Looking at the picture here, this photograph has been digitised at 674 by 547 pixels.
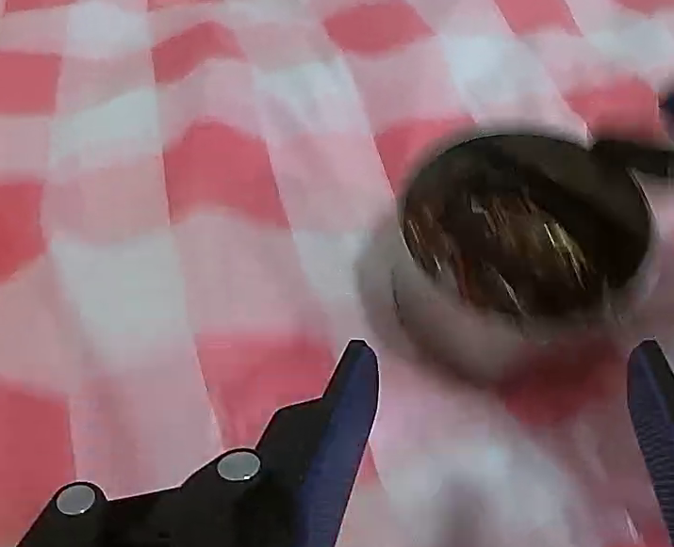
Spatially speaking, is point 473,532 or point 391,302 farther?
point 391,302

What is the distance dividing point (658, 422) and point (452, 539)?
0.094 m

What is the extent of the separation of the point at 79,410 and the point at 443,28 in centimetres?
27.4

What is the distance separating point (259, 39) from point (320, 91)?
0.210ft

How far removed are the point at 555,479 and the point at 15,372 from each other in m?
0.184

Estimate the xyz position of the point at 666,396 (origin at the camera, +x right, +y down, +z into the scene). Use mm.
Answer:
(57, 24, 90)

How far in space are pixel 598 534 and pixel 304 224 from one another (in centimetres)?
16.3

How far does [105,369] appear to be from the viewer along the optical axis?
0.559 feet

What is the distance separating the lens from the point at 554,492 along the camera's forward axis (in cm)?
17.3

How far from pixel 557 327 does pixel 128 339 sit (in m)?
0.135

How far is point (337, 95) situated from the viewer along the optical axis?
0.287 metres

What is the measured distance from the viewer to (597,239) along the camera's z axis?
8.20 inches

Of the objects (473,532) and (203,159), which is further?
(203,159)

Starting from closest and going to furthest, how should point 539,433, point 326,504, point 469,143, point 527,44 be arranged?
point 326,504 → point 539,433 → point 469,143 → point 527,44

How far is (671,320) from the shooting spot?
0.211 m

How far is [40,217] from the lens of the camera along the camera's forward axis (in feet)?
0.697

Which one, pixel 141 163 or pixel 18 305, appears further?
pixel 141 163

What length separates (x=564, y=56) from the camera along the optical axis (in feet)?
1.022

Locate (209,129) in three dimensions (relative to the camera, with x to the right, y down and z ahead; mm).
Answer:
(-57, -60, 245)

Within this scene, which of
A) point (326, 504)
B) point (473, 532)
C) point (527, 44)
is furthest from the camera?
point (527, 44)

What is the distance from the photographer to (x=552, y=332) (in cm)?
17.3

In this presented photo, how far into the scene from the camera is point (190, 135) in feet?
0.797

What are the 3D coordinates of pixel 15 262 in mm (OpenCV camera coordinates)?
(-128, -1, 204)
